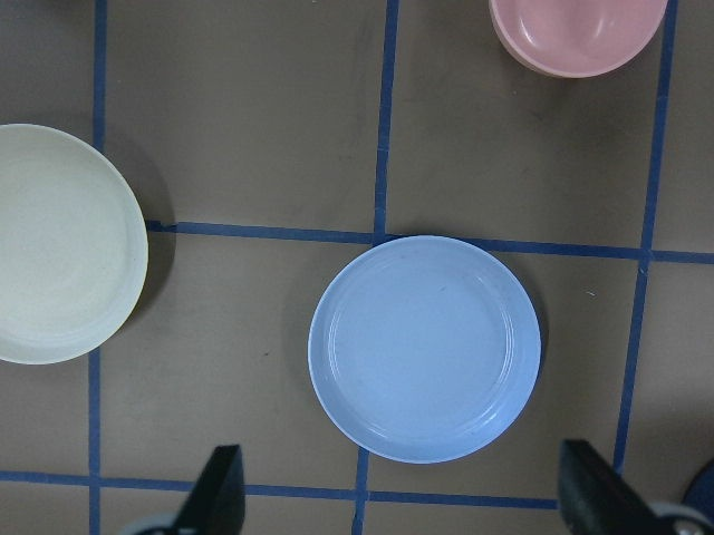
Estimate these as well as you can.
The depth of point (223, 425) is 0.475 m.
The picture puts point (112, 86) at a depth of 0.442 m.
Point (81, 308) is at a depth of 0.453 m.
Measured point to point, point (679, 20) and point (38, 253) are 0.594 m apart.
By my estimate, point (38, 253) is 0.449 m from the camera.
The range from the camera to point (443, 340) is 0.467 m.
